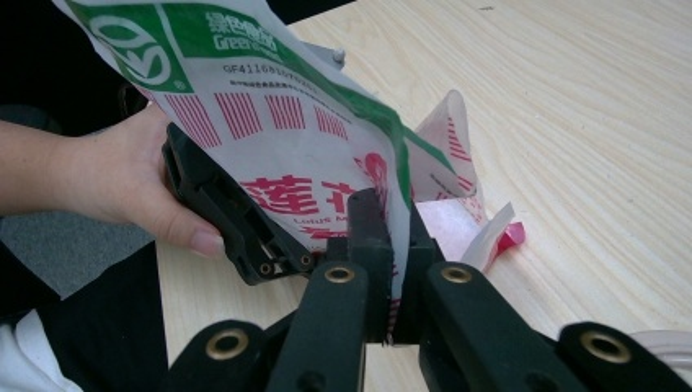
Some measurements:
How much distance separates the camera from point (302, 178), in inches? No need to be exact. Approximately 5 in
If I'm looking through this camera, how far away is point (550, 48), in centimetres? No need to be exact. Approximately 33 cm
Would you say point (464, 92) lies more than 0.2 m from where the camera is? Yes
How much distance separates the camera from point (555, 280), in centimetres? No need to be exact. Approximately 21 cm
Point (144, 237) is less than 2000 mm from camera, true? Yes
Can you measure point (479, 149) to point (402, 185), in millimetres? Approximately 214 mm
